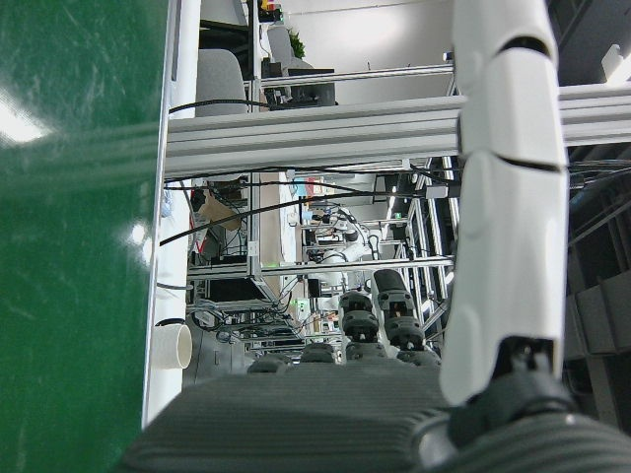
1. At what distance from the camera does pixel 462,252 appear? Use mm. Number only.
76
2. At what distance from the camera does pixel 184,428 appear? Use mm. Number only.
81
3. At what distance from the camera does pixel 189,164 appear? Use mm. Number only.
510
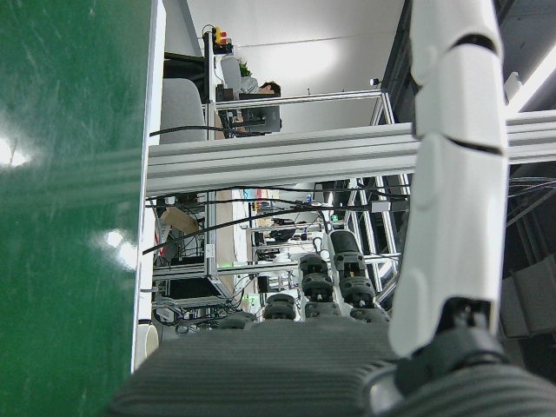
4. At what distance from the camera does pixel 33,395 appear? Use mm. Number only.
170
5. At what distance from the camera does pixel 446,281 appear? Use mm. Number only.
66
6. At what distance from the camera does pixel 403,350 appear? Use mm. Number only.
71
